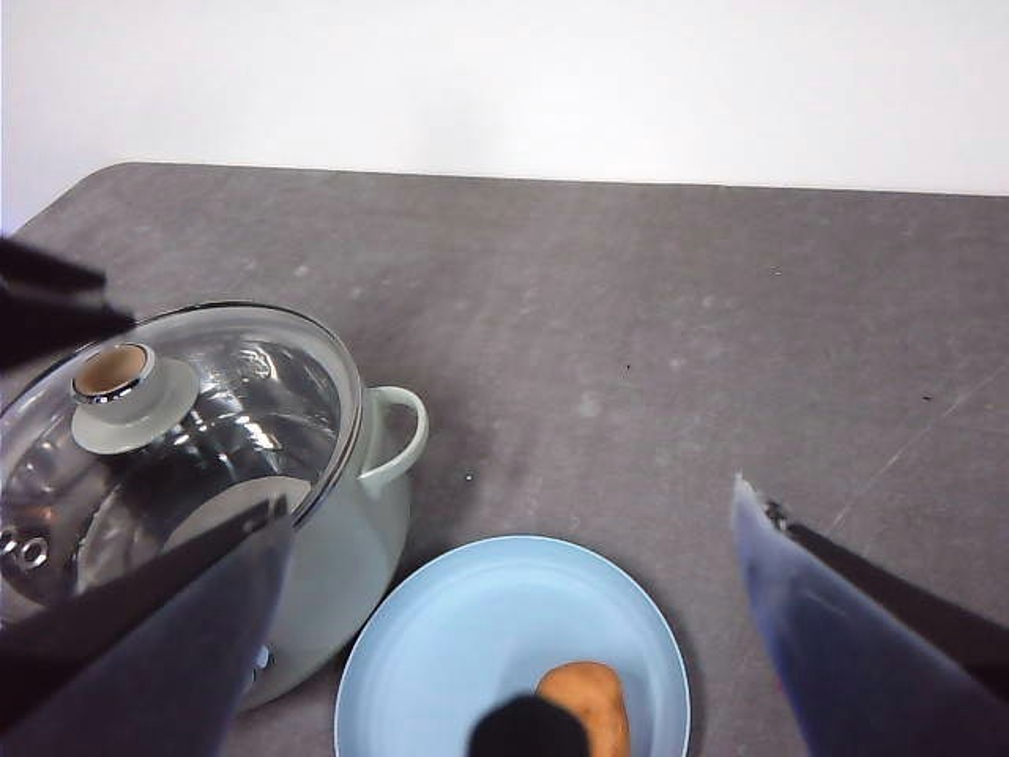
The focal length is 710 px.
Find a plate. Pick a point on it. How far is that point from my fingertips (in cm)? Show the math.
Where the fingertips would meet: pixel (516, 513), depth ≈ 13.4 cm
Plate: pixel (473, 630), depth ≈ 45.2 cm
Ahead = object depth - fingertip depth = 45.2 - 13.4 = 31.8 cm
Right of the fingertips ≈ -2.7 cm
Down from the fingertips ≈ 13.5 cm
Straight-line distance = sqrt(ahead^2 + right^2 + down^2) = sqrt(31.8^2 + (-2.7)^2 + 13.5^2) = 34.7 cm
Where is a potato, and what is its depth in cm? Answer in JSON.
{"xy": [585, 694], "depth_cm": 36.7}
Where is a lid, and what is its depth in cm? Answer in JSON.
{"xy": [237, 426], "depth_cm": 52.2}
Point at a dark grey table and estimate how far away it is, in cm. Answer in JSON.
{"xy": [710, 314], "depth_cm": 62.9}
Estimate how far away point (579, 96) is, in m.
0.751
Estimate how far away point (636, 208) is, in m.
0.760
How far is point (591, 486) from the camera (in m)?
0.520
